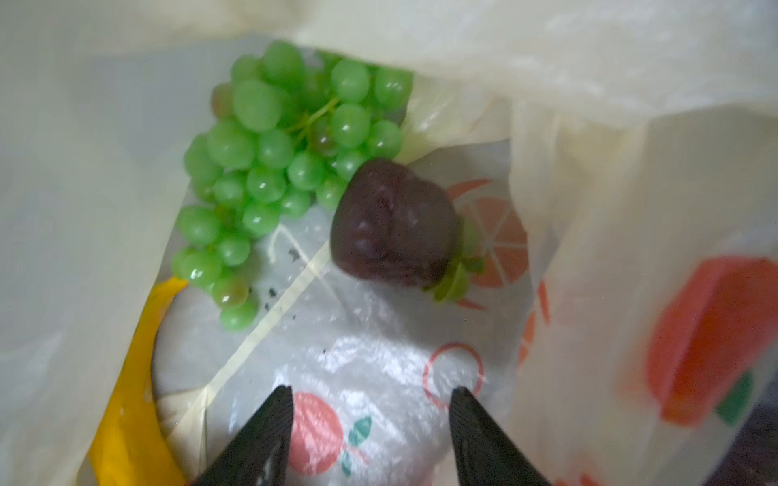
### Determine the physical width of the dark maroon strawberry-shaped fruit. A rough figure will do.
5 cm

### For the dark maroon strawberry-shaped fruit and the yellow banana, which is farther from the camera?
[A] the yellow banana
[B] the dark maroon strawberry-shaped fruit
[A]

